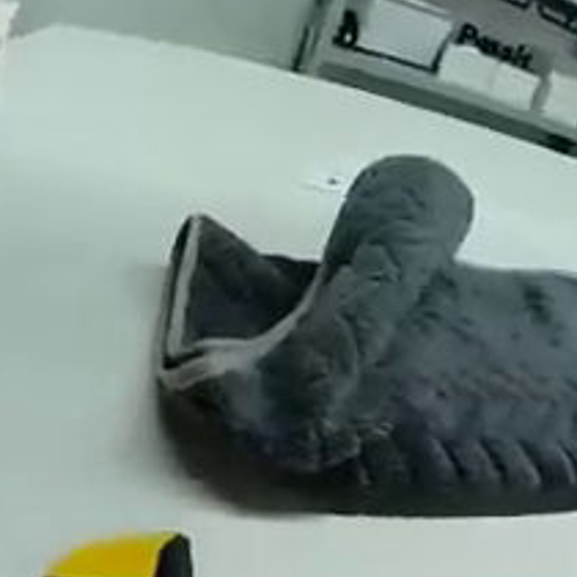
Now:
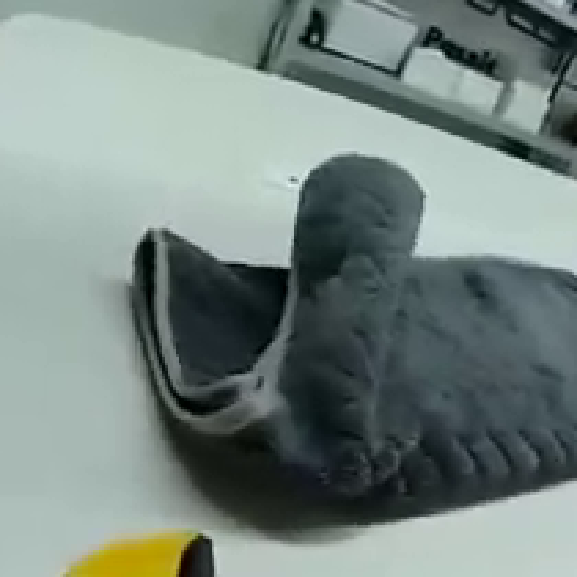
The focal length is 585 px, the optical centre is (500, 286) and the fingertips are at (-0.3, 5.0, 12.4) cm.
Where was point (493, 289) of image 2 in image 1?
[549, 304]
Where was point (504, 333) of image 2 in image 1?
[543, 345]
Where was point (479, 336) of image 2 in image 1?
[512, 345]
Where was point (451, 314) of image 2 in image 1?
[489, 321]
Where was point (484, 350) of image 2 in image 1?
[515, 359]
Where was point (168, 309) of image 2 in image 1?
[189, 290]
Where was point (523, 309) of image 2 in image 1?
[576, 325]
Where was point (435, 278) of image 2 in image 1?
[484, 287]
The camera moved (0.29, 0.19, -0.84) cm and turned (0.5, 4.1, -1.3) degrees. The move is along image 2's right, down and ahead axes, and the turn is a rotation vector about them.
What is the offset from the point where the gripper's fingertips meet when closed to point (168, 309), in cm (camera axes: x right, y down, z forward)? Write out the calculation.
Same point in image 1: (189, 290)
Lens distortion: too large to triangulate
Estimated depth ~ 22.2 cm
Right of the camera ~ -14.3 cm
Down from the camera ~ 1.0 cm
From the fingertips = (right, down, depth) - fingertips = (-14.3, 1.0, 22.2) - (-0.3, 5.0, 12.4) = (-14.0, -4.0, 9.8) cm
If I closed now, would that point be between the fingertips? no
